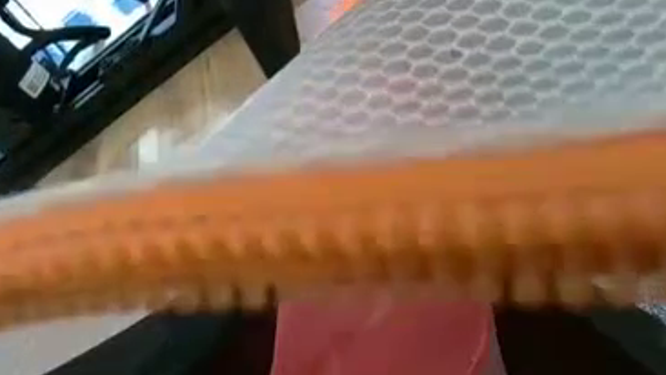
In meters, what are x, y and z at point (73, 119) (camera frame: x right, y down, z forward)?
(-0.167, -0.044, 0.377)

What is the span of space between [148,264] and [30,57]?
14.25 inches

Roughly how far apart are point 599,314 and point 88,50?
405mm

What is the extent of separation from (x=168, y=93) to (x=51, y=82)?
0.285 ft

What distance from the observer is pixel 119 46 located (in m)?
0.397

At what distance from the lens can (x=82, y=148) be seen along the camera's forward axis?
15.14 inches

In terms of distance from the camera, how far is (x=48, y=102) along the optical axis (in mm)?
380

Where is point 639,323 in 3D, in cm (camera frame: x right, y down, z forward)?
(3.8, 1.7, 7.3)

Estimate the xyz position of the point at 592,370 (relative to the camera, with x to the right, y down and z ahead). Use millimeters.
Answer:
(31, 22, 71)

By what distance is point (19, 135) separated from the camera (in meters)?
0.375

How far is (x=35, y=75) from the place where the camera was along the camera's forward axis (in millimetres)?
371

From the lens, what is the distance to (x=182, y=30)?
0.364 m

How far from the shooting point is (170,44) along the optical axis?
0.366 metres

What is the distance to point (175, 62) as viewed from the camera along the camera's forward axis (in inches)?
14.61

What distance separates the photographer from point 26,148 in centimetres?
38.0
